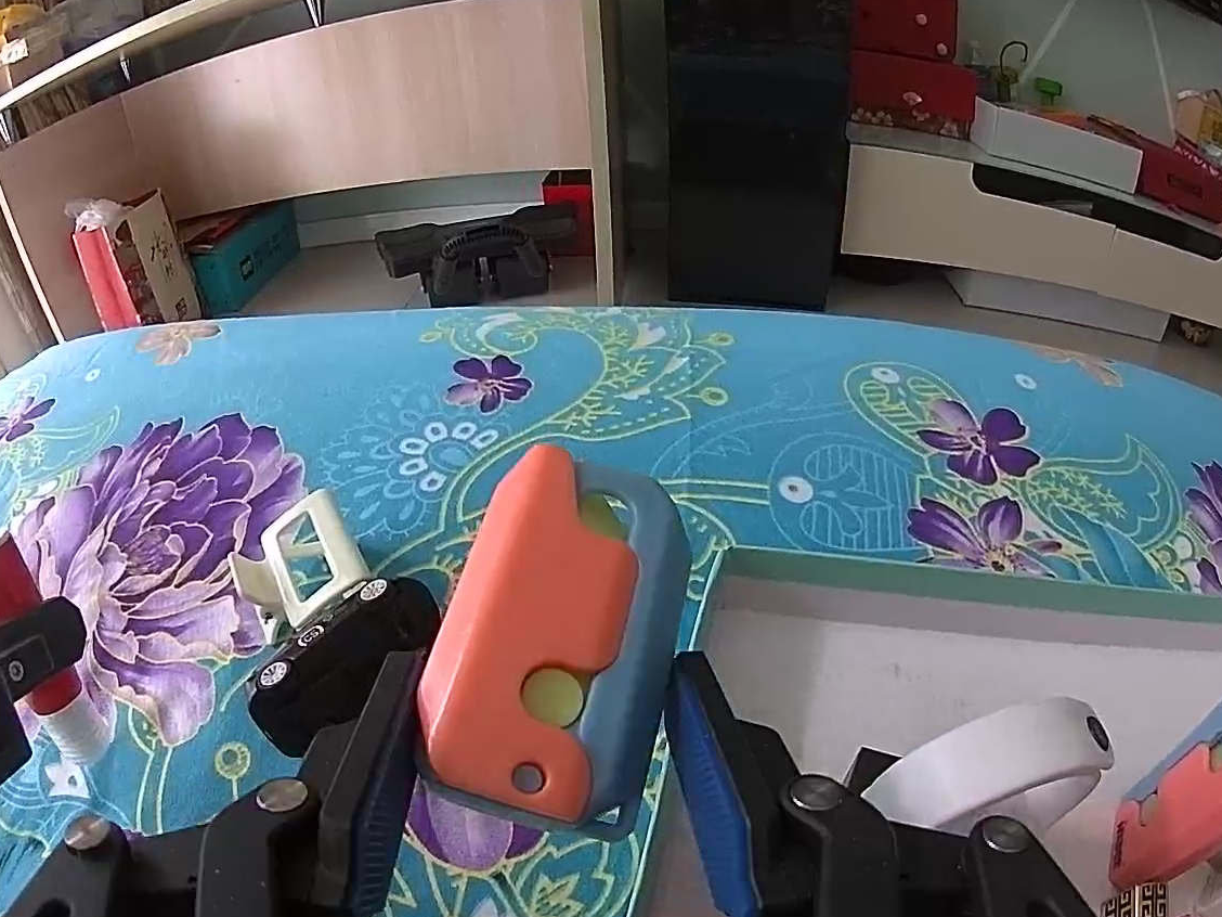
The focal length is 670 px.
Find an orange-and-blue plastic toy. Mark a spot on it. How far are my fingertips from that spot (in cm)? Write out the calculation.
Where the fingertips would meet: pixel (544, 683), depth ≈ 12.9 cm
Orange-and-blue plastic toy: pixel (545, 681), depth ≈ 10.6 cm
Ahead = object depth - fingertip depth = 10.6 - 12.9 = -2.3 cm
Right of the fingertips ≈ 0.0 cm
Down from the fingertips ≈ -0.7 cm
Total distance = √(ahead² + right² + down²) = √((-2.3)² + 0.0² + (-0.7)²) = 2.4 cm
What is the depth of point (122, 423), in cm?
35.9
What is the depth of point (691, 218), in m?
1.129
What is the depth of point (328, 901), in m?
0.062
